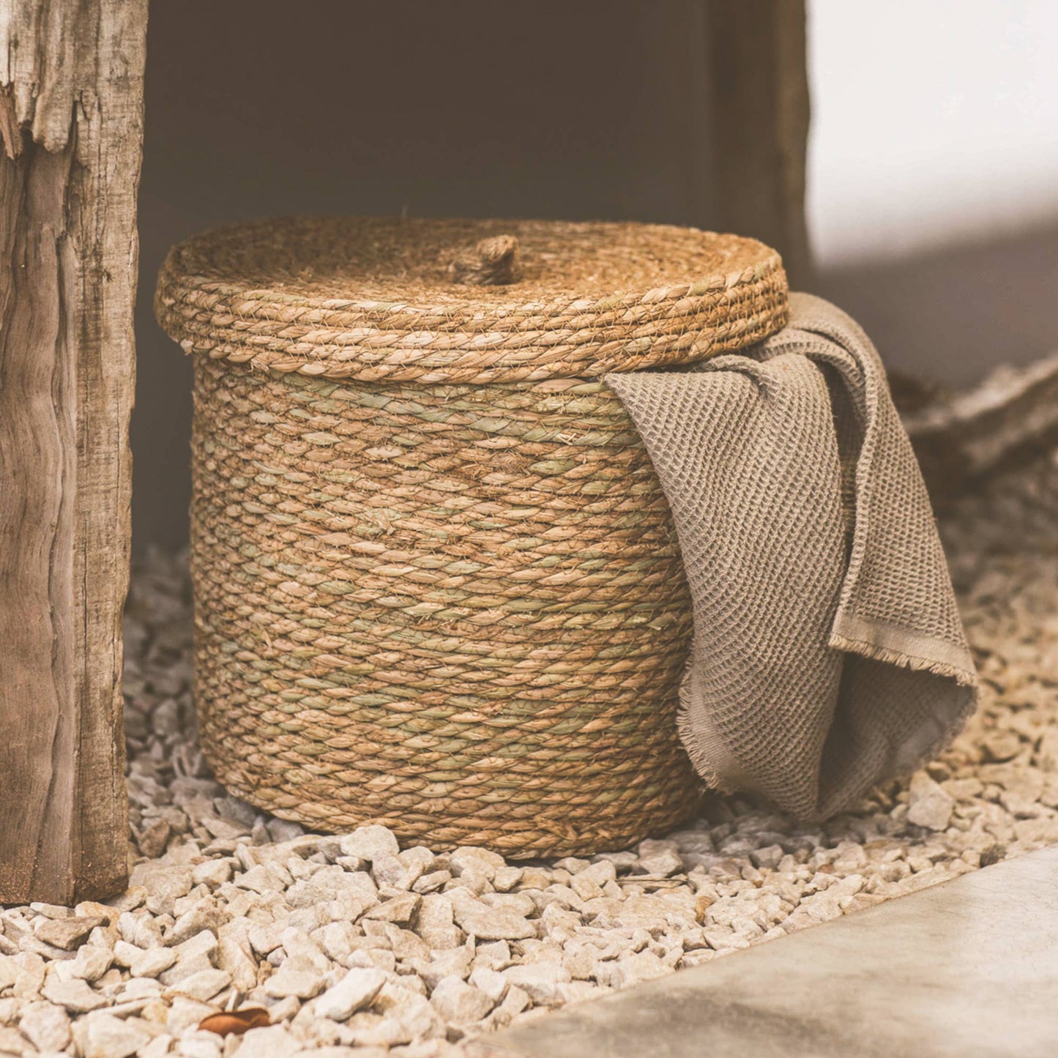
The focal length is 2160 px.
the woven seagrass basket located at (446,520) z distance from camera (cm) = 112.5
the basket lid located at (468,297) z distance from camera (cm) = 115.3
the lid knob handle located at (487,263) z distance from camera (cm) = 119.2
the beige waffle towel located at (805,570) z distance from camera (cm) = 112.8
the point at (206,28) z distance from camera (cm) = 156.7
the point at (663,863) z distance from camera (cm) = 118.9
